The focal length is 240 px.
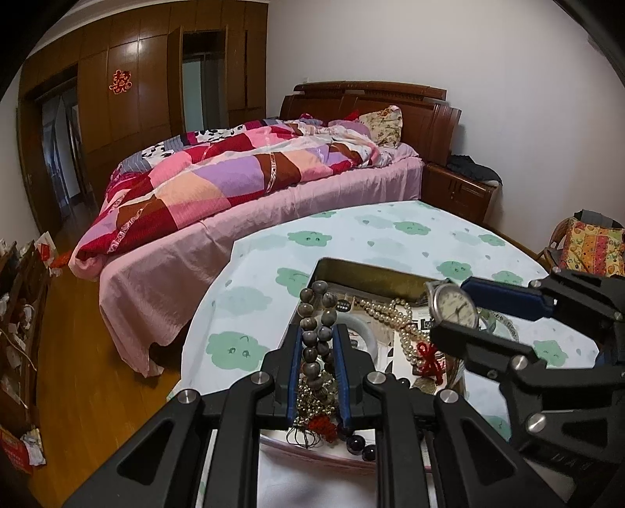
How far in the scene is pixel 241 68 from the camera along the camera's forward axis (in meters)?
2.29

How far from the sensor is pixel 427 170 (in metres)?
1.46

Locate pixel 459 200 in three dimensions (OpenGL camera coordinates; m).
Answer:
(0.974, 0.467, -1.366)

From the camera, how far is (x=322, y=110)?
2023 millimetres

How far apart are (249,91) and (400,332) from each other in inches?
142.58

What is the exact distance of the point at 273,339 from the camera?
225 mm

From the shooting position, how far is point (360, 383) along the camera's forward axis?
0.08 m

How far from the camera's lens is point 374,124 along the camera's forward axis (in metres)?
1.54

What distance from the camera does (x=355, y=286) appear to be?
0.922 ft

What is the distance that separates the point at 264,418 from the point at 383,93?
2.26 meters

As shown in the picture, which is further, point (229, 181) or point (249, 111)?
point (249, 111)

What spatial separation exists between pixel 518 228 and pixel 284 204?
1.78m

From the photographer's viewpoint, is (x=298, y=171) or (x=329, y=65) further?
(x=329, y=65)

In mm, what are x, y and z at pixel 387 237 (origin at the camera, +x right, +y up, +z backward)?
(119, 53, -383)

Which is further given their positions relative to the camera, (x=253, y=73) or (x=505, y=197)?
(x=253, y=73)

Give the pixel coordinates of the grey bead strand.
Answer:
(318, 308)

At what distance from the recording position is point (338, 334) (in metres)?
0.11

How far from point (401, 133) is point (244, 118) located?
2322 millimetres
